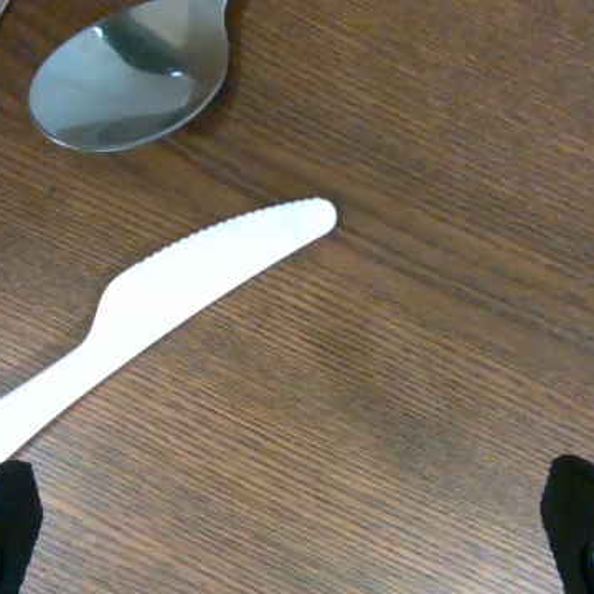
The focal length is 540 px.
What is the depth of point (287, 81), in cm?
16.6
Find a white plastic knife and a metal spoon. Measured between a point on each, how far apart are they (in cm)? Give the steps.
White plastic knife: at (182, 279), depth ≈ 16.0 cm
Metal spoon: at (131, 80), depth ≈ 15.0 cm
Offset in the image plane ≈ 5.7 cm
Depth offset = 16.0 - 15.0 = 1.0 cm
Total distance = √(offset in the image plane² + depth offset²) = √(5.7² + 1.0²) = 5.8 cm
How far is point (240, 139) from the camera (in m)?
0.165
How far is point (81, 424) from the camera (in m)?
0.160
